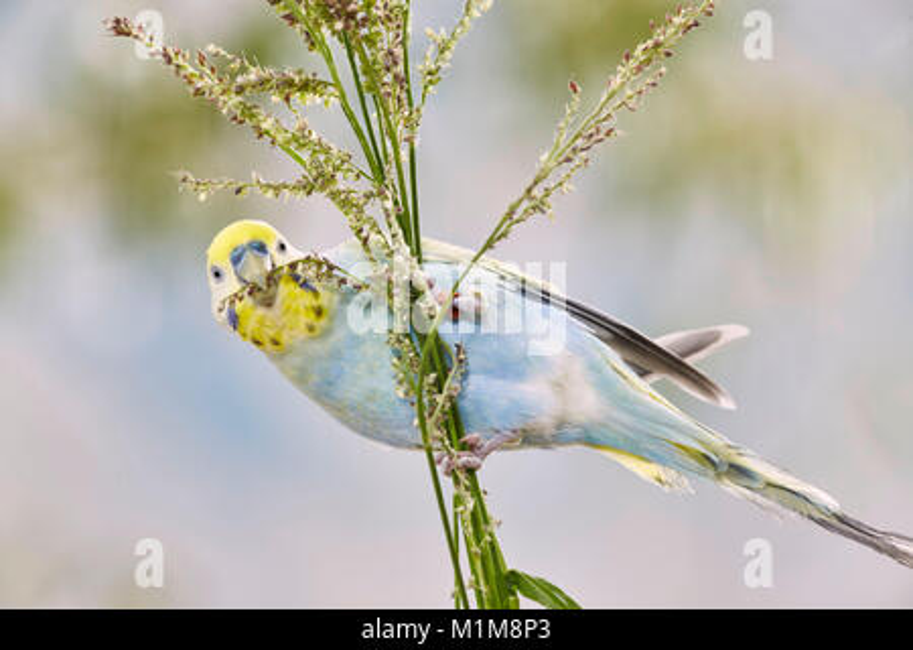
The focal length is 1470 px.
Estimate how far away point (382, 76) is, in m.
0.340
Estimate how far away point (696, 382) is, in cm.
42.8
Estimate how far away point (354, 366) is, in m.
0.416
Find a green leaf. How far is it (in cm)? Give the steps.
Pixel: (540, 590)
Edge pixels: (508, 575), (579, 608)
Size in the image = sqrt((579 - 508)^2 + (608 - 575)^2) = 78 px
Actual size ≈ 2.0 cm
Depth = focal length * actual size / size in the image = 1470 * 2.0 / 78 = 37.7 cm
